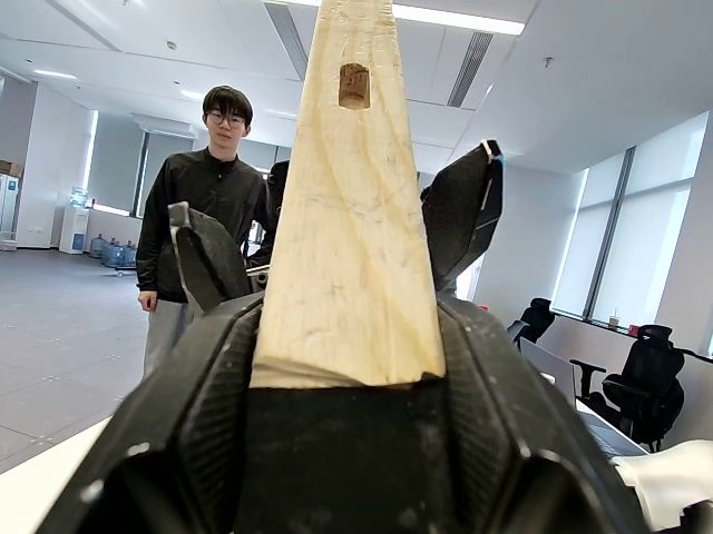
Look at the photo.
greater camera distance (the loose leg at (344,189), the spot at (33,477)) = spot at (33,477)
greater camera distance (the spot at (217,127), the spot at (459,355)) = spot at (217,127)
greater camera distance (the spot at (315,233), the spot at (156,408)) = spot at (315,233)
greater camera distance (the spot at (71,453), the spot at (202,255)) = spot at (71,453)
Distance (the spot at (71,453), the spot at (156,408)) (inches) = 25.8
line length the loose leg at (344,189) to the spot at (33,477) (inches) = 25.1
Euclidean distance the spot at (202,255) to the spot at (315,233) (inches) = 2.1
